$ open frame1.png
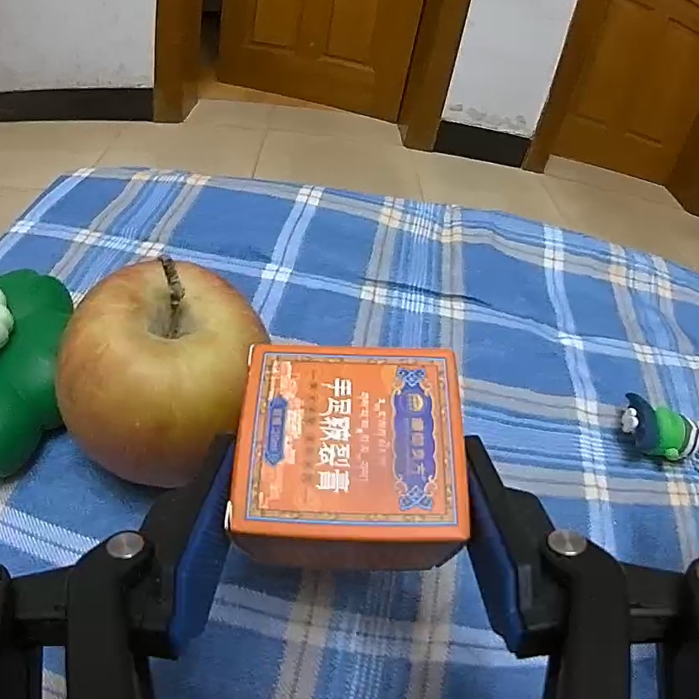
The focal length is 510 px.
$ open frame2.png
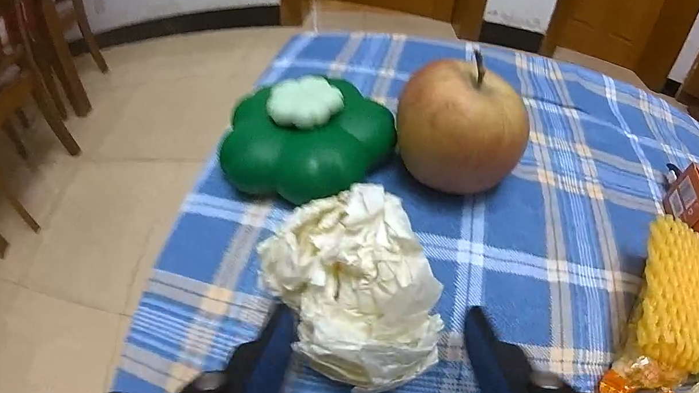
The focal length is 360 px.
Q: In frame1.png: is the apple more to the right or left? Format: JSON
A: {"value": "left"}
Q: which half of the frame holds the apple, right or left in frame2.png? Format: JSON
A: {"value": "right"}
